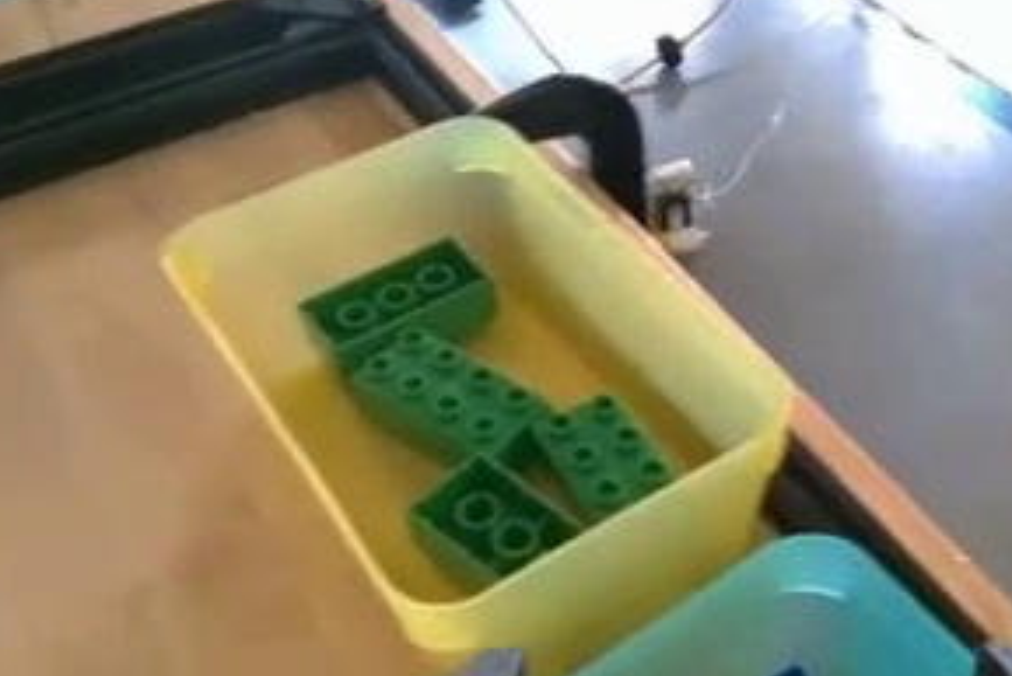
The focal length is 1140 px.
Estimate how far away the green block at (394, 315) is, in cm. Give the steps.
Real size ≈ 6.3 cm
Edge pixels: (328, 345), (481, 277)
Size in pixels = √((481 − 328)² + (345 − 277)²) = 167 px
Distance = focal length × real size ÷ size in pixels = 1140 × 6.3 ÷ 167 = 43.0 cm
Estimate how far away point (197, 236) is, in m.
0.374
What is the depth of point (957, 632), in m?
0.332
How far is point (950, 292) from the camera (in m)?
1.751
